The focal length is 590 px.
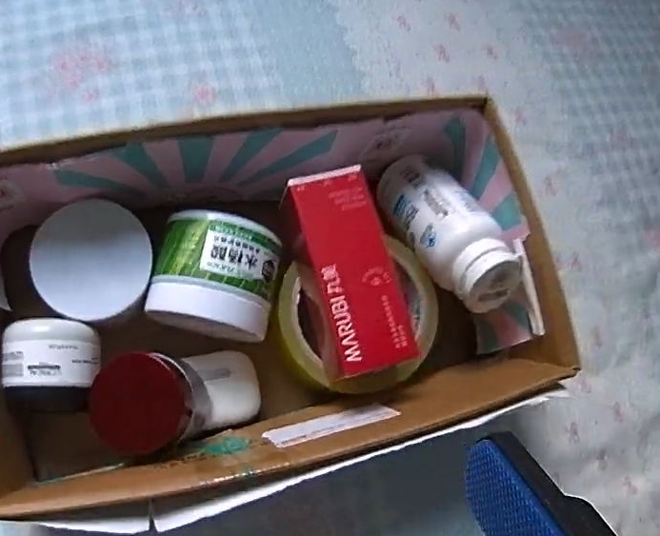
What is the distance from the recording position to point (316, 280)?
29.7 cm

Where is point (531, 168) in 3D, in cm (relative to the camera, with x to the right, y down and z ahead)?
(16.2, -7.7, 44.2)

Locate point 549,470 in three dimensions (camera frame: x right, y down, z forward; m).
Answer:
(0.159, 0.140, 0.378)

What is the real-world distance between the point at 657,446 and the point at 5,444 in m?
0.46

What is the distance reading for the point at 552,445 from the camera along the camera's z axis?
384 millimetres

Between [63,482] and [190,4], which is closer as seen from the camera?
[63,482]

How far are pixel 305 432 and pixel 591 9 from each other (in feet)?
1.64

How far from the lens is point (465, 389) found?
30.9 cm

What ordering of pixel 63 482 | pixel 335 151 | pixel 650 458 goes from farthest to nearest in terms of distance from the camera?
pixel 650 458, pixel 335 151, pixel 63 482

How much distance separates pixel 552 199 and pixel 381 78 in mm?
163

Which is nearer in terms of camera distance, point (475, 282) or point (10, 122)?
point (475, 282)

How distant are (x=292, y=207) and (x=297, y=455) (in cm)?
12.7

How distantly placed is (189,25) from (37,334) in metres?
0.25

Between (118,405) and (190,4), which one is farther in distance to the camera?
(190,4)

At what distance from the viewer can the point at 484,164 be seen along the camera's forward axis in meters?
0.34

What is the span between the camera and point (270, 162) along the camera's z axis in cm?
32.5

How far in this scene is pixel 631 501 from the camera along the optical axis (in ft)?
1.27

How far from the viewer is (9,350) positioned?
270 mm

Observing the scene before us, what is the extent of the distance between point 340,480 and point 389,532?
48mm

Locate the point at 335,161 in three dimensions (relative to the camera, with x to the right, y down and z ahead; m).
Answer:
(0.004, -0.062, 0.337)

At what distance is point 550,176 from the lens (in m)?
0.45

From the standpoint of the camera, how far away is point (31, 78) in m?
0.36

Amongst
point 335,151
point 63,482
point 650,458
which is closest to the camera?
point 63,482
